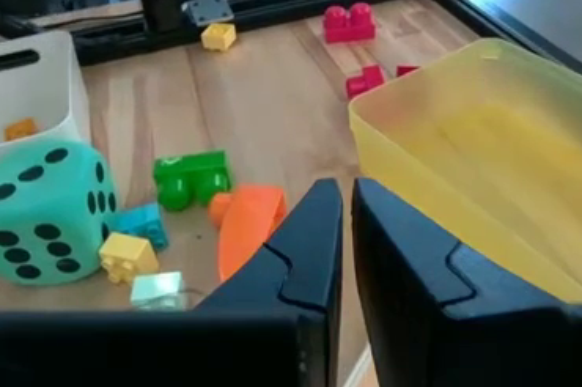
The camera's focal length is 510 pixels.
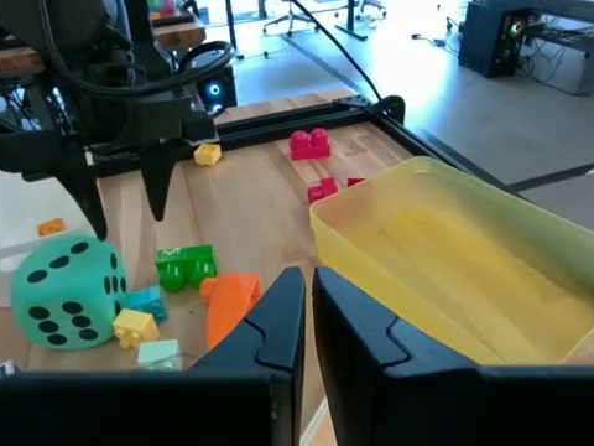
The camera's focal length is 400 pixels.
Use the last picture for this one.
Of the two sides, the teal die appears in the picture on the left.
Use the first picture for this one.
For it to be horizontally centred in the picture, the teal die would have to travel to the right.
